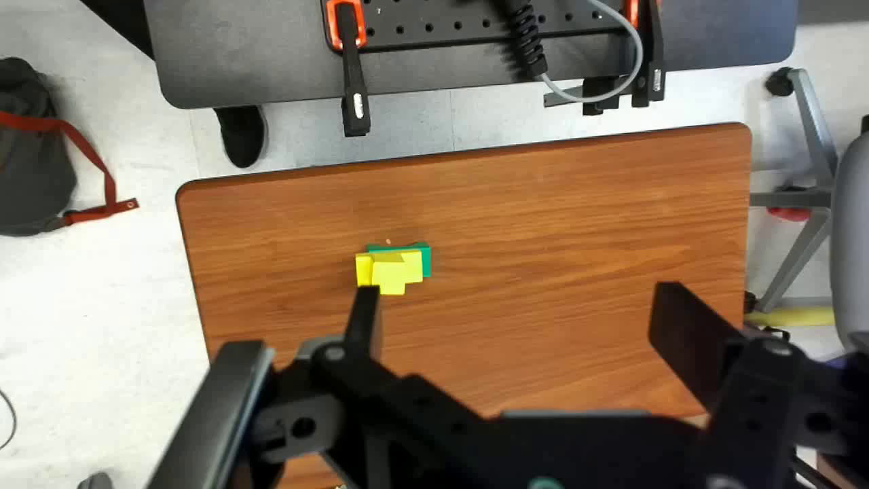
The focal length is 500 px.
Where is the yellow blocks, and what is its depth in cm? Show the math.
Pixel: (391, 272)
Edges: (356, 275), (422, 271)
Size in the image = √((422 − 356)² + (275 − 271)²) = 66 px
Real size ≈ 6.4 cm
Distance = focal length × real size ÷ size in the image = 500 × 6.4 ÷ 66 = 48.5 cm
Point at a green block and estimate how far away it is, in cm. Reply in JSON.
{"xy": [427, 262], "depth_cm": 49.1}
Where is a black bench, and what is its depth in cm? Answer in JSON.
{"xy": [239, 61], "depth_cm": 45.3}
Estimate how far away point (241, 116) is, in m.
1.05
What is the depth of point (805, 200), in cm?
113.0
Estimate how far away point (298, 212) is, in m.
0.48
